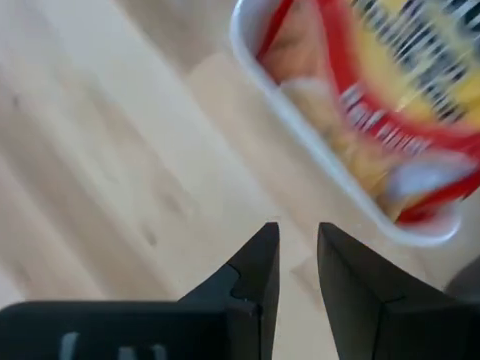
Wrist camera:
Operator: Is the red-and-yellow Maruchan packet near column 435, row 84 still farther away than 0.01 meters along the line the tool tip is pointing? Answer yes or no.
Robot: yes
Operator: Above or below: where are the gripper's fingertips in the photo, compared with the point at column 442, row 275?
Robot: above
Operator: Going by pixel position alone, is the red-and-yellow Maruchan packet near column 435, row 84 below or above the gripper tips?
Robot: above
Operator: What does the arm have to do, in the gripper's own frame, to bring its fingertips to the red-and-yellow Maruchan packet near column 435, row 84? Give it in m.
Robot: 0.050 meters right, then 0.048 meters up, then 0.027 meters forward
